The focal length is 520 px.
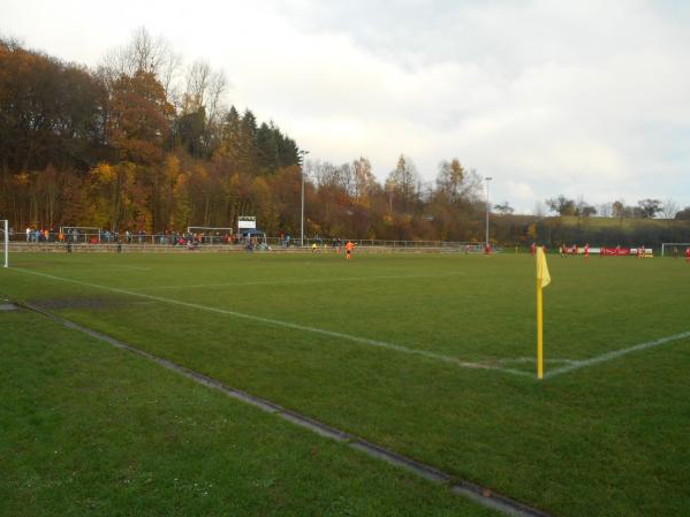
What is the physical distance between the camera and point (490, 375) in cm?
656

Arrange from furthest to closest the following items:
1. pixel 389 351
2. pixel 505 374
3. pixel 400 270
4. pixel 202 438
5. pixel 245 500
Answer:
pixel 400 270 > pixel 389 351 > pixel 505 374 > pixel 202 438 > pixel 245 500

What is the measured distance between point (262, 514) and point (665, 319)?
438 inches

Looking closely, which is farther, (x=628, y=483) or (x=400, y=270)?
(x=400, y=270)

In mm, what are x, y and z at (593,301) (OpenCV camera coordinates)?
(7037, 1206, 14703)

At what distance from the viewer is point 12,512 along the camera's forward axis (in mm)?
3210

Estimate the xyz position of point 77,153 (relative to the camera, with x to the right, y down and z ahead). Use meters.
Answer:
(-29.02, -11.38, 56.37)

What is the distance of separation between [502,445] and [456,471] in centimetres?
71

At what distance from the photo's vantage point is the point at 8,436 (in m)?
4.36

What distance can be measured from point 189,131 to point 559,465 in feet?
239

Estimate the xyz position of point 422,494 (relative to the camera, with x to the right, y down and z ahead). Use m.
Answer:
(0.52, 1.58, 3.47)

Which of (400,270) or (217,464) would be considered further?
(400,270)

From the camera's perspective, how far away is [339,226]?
75.4 metres

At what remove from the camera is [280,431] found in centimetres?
456

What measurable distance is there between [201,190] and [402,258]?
2798 cm

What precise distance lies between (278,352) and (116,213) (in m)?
52.8

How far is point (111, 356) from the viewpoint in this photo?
725 centimetres

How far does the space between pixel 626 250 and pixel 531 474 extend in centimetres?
7724

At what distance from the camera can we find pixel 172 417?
4873 millimetres

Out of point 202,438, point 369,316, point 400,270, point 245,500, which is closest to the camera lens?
point 245,500

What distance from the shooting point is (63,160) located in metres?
56.1

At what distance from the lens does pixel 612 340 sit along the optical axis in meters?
8.92

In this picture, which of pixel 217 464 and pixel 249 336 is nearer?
pixel 217 464
